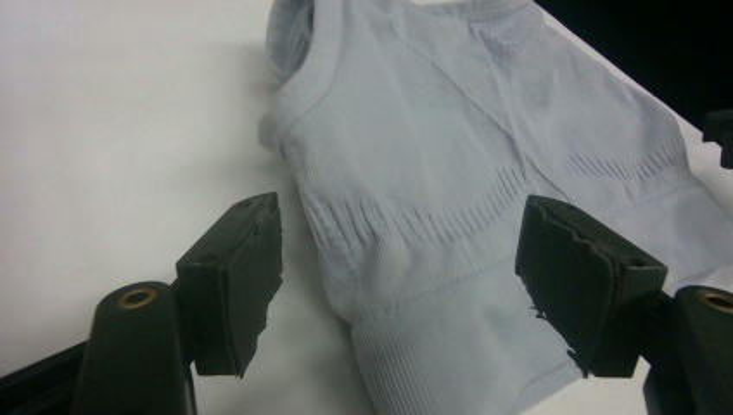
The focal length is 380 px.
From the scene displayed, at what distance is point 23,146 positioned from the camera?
164 mm

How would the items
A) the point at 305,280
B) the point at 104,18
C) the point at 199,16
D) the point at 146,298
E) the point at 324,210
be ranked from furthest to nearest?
the point at 199,16, the point at 104,18, the point at 305,280, the point at 324,210, the point at 146,298

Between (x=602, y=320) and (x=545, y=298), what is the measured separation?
0.048ft

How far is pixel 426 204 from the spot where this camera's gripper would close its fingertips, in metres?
0.065

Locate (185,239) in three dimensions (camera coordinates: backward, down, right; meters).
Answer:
(-0.161, 0.013, -0.078)

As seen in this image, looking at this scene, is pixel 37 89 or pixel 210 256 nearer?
pixel 210 256

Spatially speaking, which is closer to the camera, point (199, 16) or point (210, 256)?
point (210, 256)

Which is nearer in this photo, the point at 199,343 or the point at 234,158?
the point at 199,343

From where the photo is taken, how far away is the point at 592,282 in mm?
72

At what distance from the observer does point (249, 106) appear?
0.222 meters

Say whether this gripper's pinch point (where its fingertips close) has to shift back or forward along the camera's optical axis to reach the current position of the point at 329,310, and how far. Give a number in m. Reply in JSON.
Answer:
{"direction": "forward", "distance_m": 0.048}

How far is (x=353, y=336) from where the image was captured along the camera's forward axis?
147mm

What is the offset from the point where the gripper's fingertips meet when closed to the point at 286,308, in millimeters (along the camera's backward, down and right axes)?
(-43, 35, -43)

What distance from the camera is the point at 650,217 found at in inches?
10.09

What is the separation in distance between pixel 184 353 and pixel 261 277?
1.12 inches

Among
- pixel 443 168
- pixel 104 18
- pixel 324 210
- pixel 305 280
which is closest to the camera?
pixel 324 210

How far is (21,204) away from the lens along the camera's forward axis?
149 mm

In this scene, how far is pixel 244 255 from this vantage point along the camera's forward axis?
2.98 inches

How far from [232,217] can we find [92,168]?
0.405 feet

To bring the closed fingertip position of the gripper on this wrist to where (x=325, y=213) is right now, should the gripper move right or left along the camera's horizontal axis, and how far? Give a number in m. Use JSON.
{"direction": "left", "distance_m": 0.025}

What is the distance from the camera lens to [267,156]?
203mm

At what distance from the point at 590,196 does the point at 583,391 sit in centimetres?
12.2

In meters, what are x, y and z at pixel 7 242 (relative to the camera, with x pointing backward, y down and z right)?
(-0.139, 0.013, -0.134)

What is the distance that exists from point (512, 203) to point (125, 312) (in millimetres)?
185

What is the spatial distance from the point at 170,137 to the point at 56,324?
0.099 metres

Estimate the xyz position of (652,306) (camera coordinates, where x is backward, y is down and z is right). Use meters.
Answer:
(-0.067, 0.018, 0.052)

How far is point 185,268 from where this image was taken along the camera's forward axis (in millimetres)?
68
